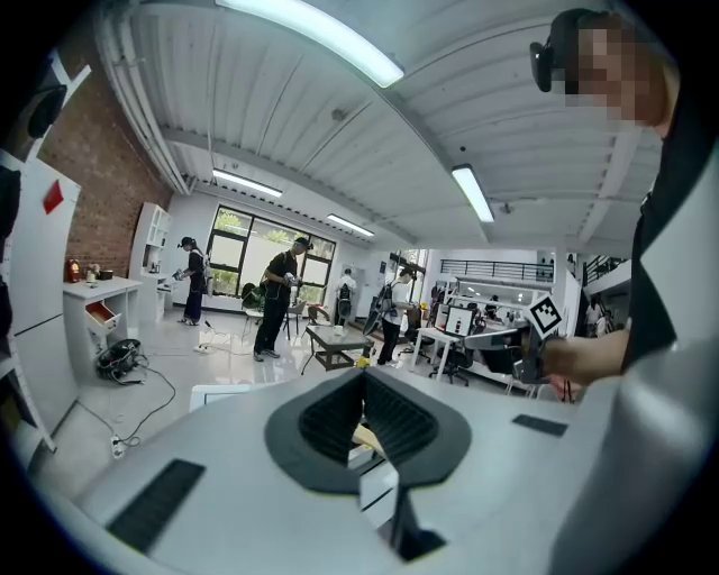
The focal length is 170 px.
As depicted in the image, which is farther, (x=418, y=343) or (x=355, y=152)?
(x=418, y=343)

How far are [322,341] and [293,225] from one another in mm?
3897

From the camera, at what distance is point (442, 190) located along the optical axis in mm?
2178

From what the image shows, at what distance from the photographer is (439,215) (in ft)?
9.436

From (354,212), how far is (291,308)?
2194 millimetres

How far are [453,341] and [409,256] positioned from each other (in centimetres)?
339.9

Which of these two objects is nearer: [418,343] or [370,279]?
[418,343]

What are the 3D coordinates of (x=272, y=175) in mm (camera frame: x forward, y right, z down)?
(2260, -1416, -1788)

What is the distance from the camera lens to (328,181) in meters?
2.567

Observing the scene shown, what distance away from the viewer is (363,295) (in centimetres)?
527.9

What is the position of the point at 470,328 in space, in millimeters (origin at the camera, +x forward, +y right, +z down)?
(2248, 1642, 628)

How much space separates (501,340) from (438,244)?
4298 millimetres

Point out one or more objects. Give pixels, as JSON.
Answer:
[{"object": "brick wall", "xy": [107, 202]}]

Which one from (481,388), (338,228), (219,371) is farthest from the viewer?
(338,228)

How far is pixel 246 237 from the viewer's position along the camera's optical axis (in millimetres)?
3728

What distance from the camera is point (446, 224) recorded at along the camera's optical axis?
124.11 inches

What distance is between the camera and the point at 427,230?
12.218 feet

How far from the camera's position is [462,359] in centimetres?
233.1
